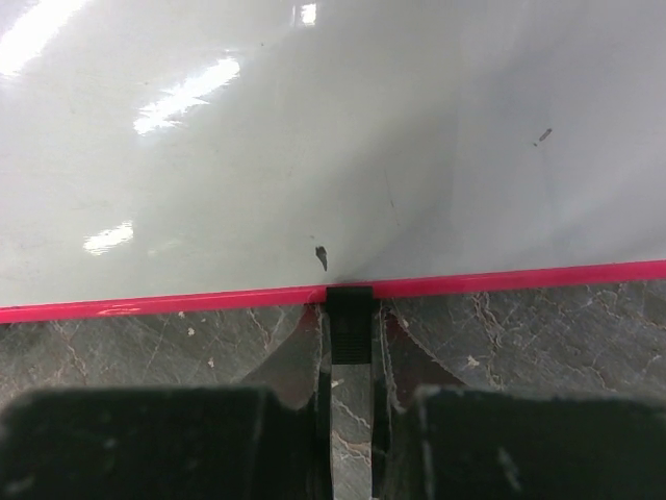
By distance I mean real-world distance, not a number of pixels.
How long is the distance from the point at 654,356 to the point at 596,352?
0.72 inches

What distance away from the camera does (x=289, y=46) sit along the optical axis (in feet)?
0.470

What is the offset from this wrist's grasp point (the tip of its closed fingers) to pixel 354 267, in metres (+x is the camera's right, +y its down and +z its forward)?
(0.000, -0.012, 0.000)

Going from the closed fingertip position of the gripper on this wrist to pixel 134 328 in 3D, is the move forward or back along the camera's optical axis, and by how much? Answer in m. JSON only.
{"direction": "forward", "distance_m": 0.022}

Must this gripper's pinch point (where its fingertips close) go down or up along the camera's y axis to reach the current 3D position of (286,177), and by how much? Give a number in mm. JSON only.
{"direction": "up", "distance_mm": 41}

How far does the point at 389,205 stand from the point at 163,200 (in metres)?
0.076

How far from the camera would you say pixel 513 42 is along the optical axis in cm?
13.6

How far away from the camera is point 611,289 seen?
0.144 metres

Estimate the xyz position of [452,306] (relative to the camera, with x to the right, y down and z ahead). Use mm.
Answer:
(41, 20, 153)

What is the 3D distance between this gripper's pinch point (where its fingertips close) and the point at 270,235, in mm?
36

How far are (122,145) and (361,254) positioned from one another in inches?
3.45

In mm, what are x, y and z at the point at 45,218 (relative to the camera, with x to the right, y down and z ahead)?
(-99, -11, 160)

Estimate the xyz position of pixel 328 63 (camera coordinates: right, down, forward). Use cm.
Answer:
(-0.1, -5.9, 14.3)

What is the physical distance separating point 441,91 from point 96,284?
0.438 ft

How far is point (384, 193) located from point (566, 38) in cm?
7.3

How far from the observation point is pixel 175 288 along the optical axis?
15.7cm

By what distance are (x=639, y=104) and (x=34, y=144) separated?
0.647 ft

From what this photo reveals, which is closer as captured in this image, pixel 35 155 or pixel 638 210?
pixel 638 210

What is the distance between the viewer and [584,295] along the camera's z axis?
146 mm

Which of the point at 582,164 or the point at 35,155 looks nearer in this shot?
the point at 582,164

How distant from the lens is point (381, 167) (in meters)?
0.145

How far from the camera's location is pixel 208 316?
167mm

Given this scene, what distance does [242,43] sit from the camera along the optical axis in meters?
0.145

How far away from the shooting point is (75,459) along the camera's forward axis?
0.111 ft
